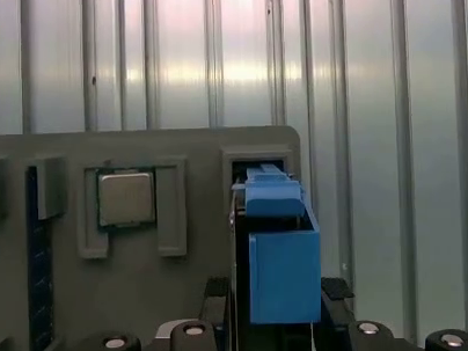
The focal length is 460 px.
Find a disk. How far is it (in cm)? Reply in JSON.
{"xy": [282, 267], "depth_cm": 13.2}
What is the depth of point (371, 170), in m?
0.295
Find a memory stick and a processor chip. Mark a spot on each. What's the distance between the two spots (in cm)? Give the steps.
Memory stick: at (38, 267), depth: about 26.6 cm
Processor chip: at (125, 196), depth: about 27.4 cm
Difference across the image: about 6.3 cm
Depth difference = 27.4 - 26.6 = 0.8 cm
Straight-line distance = sqrt(difference across the image^2 + depth difference^2) = sqrt(6.3^2 + 0.8^2) = 6.4 cm
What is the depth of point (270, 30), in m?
0.300
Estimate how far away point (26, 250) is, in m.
0.256
